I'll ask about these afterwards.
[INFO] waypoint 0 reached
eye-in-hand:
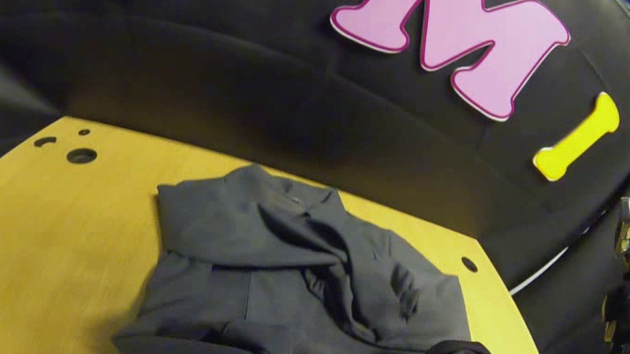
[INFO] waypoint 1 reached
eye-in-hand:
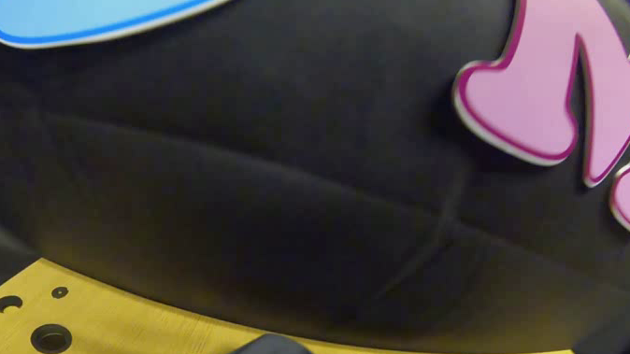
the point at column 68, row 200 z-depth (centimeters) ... 22.2
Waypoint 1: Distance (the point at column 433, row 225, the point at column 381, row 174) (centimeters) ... 6.3
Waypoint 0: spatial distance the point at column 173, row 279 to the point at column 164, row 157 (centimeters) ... 30.9
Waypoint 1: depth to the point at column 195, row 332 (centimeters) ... 29.3
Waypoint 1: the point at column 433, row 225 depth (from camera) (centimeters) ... 20.9
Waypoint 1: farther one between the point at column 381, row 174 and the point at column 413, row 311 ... point at column 413, row 311
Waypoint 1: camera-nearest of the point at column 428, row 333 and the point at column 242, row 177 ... point at column 242, row 177
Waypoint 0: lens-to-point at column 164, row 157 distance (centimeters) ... 49.6
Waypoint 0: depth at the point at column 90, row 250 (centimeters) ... 26.3
